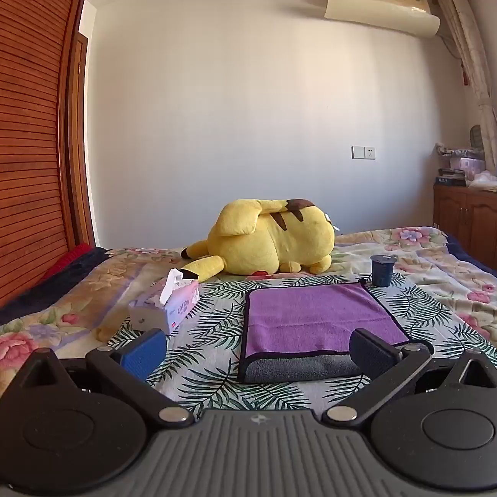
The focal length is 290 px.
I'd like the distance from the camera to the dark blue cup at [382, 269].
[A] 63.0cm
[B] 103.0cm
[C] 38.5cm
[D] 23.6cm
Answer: A
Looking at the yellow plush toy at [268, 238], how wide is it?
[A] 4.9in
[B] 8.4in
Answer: B
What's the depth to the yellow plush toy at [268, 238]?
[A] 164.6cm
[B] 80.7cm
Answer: B
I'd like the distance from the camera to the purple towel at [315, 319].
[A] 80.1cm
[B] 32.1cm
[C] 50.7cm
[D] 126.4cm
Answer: C
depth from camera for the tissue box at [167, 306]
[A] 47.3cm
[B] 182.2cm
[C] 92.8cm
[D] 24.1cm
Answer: A
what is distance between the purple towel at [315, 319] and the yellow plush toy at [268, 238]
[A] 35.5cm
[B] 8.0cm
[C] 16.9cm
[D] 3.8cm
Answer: A
